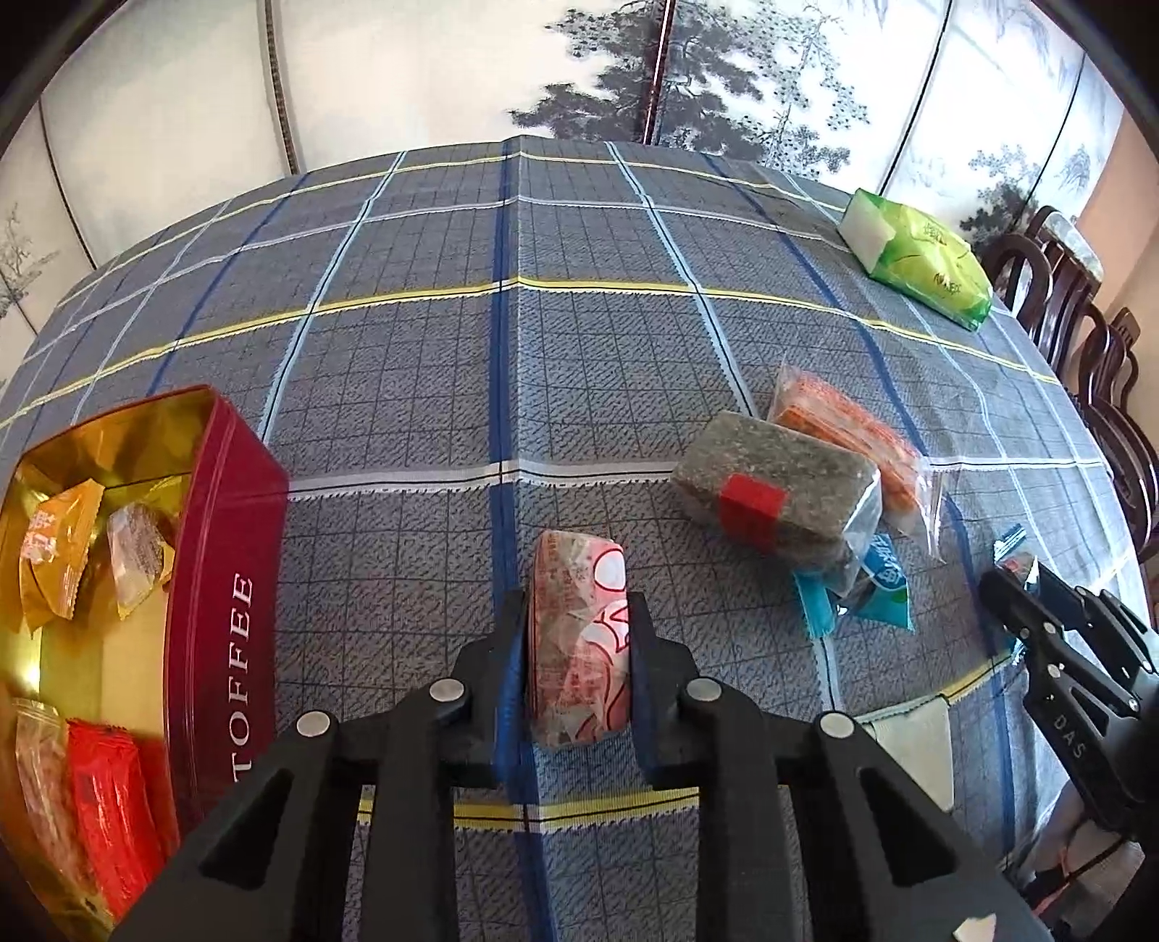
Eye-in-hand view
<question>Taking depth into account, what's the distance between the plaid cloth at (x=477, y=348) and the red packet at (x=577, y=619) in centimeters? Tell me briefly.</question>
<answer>About 13 centimetres, straight-line.</answer>
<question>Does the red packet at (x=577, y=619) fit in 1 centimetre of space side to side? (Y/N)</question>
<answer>N.</answer>
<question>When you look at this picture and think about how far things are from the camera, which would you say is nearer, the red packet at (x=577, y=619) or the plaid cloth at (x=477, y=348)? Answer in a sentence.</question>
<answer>The red packet is closer to the camera.</answer>
